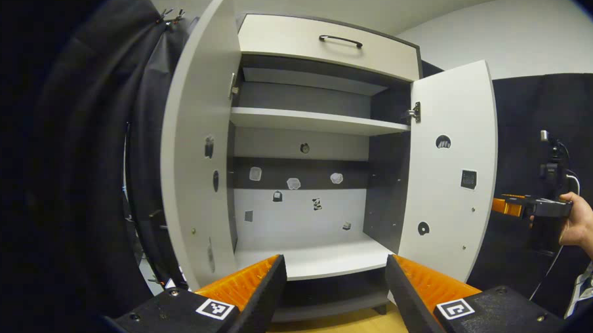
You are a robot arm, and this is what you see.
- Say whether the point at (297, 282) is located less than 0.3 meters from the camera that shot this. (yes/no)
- No
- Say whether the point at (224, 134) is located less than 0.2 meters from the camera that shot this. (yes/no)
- No
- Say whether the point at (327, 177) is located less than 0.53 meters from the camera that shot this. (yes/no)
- No
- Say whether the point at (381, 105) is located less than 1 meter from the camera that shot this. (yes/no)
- Yes
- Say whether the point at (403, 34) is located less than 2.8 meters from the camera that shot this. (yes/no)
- Yes
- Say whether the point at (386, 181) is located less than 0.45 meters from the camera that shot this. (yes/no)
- No
